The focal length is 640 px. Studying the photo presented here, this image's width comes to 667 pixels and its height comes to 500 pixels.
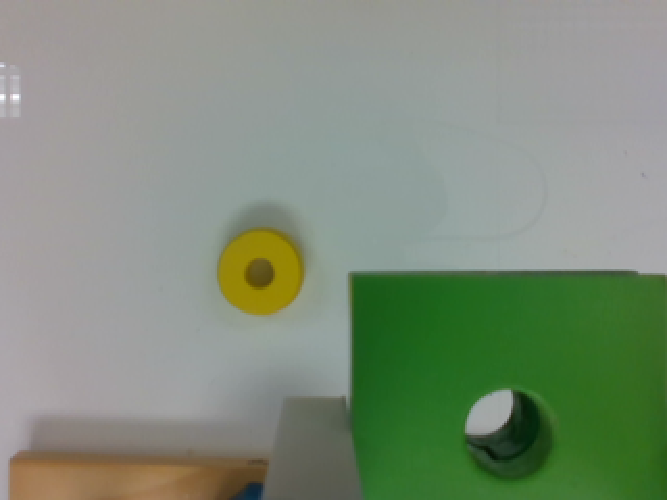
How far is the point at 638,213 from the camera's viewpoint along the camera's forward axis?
35.6 cm

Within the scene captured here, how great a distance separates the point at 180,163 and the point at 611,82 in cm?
24.1

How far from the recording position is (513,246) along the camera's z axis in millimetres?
356

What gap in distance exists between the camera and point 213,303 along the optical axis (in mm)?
358

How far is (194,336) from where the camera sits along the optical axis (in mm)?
359

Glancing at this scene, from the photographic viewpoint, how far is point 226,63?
35.4cm

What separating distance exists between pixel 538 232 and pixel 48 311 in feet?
0.903

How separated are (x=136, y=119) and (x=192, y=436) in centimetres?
17.9

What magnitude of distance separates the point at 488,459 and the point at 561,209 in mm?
341

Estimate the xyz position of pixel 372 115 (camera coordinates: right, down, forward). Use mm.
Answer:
(20, -74, 354)

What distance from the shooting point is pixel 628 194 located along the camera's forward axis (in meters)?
0.355

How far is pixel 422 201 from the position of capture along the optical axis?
0.355 m

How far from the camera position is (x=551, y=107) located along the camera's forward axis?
1.159ft

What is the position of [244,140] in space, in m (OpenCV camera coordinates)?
(-0.050, -0.060, 0.355)

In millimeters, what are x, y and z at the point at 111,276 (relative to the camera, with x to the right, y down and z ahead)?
(-124, 15, 358)

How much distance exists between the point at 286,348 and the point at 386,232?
0.283ft

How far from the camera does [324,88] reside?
1.160 ft

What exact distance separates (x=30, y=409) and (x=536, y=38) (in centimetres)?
34.7
